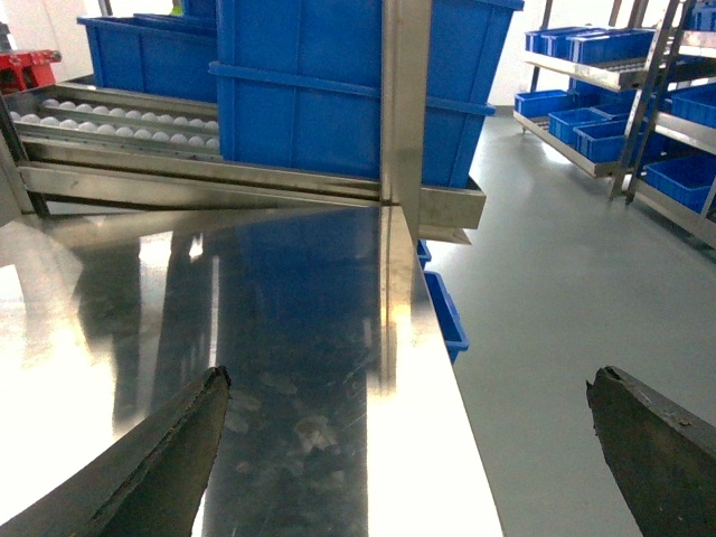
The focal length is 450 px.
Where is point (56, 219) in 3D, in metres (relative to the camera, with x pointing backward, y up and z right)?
(-0.708, 0.095, -0.488)

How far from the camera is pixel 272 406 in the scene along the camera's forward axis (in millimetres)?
372

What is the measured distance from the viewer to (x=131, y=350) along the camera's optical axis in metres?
0.433

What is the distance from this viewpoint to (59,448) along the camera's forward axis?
335 mm

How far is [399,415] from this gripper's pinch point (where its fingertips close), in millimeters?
278

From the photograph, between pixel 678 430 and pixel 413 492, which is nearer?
pixel 678 430

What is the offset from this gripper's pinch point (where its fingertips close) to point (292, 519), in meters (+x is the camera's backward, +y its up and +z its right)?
(-0.187, -0.133, -0.055)

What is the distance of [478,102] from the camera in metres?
0.762

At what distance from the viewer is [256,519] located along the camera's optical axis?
289 millimetres

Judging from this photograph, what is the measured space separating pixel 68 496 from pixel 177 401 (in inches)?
0.95

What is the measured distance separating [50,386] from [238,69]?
55.4 cm

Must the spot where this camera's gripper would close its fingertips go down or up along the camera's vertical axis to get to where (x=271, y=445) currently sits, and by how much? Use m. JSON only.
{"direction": "down", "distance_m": 0.103}

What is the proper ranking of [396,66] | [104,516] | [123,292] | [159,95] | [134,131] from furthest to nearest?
[159,95] → [134,131] → [396,66] → [123,292] → [104,516]

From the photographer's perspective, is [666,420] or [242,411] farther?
[242,411]

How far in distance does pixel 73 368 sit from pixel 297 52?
22.56 inches

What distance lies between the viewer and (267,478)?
31.4cm

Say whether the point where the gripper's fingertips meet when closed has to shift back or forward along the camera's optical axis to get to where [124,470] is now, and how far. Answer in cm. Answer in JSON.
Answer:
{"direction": "back", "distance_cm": 3.1}

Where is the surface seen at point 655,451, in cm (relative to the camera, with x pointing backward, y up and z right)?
(-7.8, -3.0, 5.1)

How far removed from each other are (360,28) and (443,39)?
133mm

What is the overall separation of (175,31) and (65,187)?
2.144 feet

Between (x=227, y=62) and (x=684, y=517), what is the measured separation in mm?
813

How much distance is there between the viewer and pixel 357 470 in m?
0.320

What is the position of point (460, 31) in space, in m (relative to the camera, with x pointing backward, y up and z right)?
(-0.705, 0.393, 0.152)

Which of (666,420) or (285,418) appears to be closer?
(666,420)

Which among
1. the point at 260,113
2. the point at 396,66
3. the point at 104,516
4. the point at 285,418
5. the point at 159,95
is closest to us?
the point at 104,516

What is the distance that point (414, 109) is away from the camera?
2.223 feet

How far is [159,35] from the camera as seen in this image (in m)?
1.104
